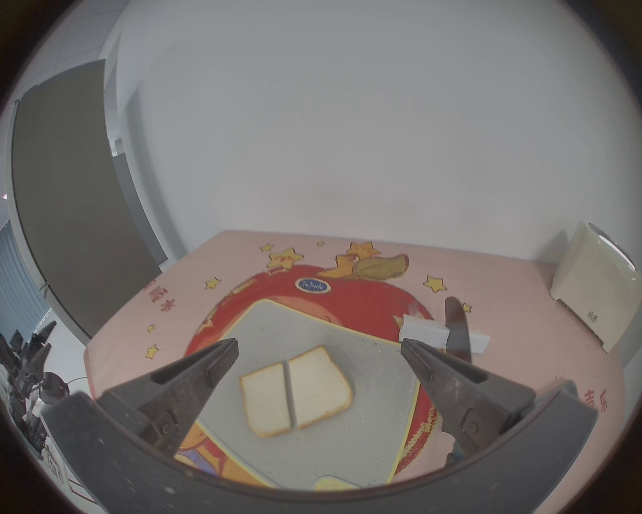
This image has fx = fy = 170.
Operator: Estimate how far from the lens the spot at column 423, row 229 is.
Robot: 34.7 centimeters.
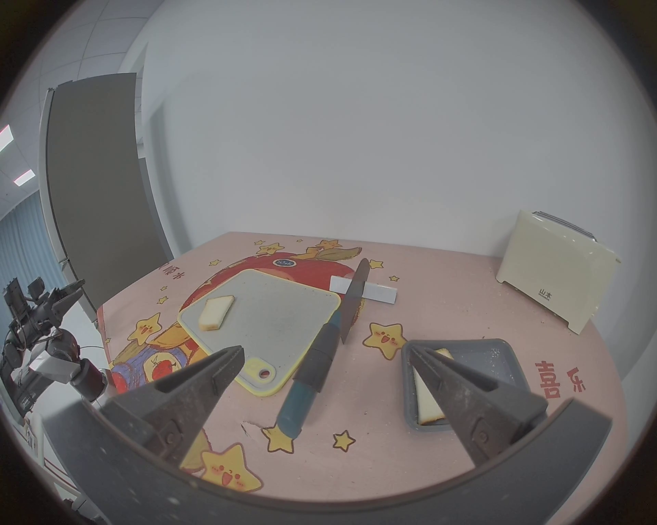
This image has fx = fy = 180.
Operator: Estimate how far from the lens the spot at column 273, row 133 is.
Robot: 46.1 centimeters.
